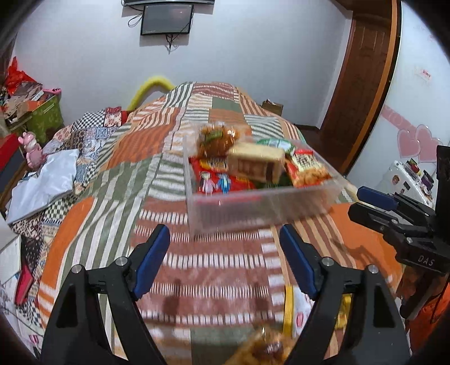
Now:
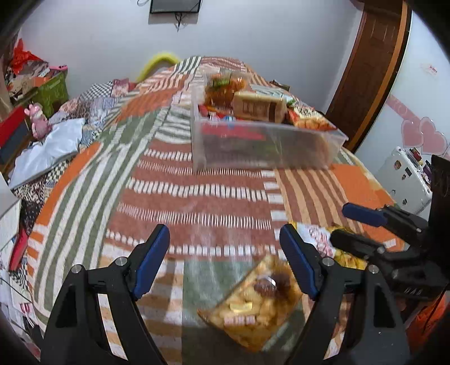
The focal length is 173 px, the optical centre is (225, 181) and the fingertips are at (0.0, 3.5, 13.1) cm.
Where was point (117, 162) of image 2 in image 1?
[113, 225]
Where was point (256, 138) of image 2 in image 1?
[253, 203]
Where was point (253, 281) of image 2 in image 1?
[251, 348]
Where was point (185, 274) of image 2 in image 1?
[192, 339]
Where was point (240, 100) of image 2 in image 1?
[235, 159]
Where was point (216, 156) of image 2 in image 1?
[212, 220]
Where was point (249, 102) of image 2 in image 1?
[245, 161]
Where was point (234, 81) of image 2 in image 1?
[228, 134]
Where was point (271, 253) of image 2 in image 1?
[269, 318]
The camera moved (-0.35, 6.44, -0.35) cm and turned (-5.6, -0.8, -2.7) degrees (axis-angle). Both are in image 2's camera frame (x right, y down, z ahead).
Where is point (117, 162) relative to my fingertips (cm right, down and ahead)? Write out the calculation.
In image 1: (113, 225)
Lens distortion: too large to triangulate
Depth ≈ 21.8 cm
Right of the camera ≈ -15.9 cm
Down from the camera ≈ -2.7 cm
From the fingertips = (right, down, depth) − fingertips = (-15.9, -2.7, 21.8) − (0.0, 3.5, 13.1) = (-15.9, -6.2, 8.7) cm
Would closing now pinch that exact spot? no
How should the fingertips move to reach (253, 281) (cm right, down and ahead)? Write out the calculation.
In image 1: (251, 348)
Lens distortion: too large to triangulate
Depth ≈ 11.1 cm
Right of the camera ≈ 2.0 cm
Down from the camera ≈ 7.4 cm
From the fingertips = (right, down, depth) − fingertips = (2.0, 7.4, 11.1) − (0.0, 3.5, 13.1) = (2.0, 3.9, -2.0) cm
Would closing now pinch that exact spot? no
